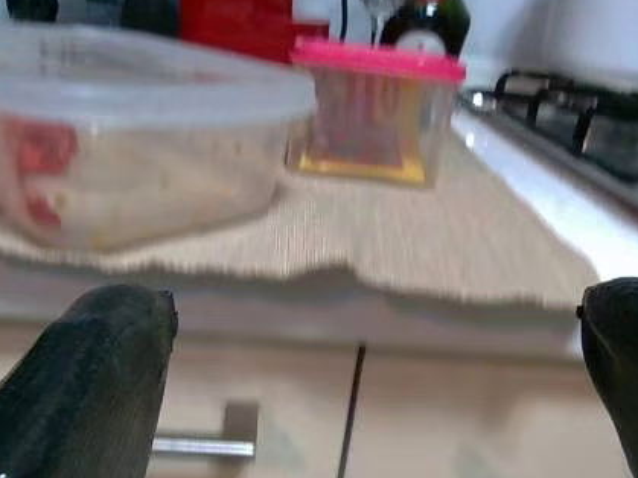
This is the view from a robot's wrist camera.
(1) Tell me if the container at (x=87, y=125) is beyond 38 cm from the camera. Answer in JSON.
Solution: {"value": false}
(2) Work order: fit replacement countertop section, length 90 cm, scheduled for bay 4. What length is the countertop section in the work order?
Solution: The countertop section is 90 cm long.
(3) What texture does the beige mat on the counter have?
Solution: Ribbed, woven-looking
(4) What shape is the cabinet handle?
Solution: A straight bar
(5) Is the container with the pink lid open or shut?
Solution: Shut
